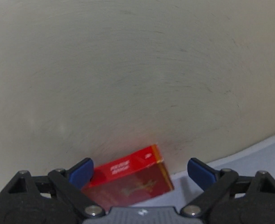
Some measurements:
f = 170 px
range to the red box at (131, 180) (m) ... 0.139
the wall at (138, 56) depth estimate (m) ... 0.099
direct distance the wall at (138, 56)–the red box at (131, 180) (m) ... 0.102
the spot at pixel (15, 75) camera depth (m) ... 0.095
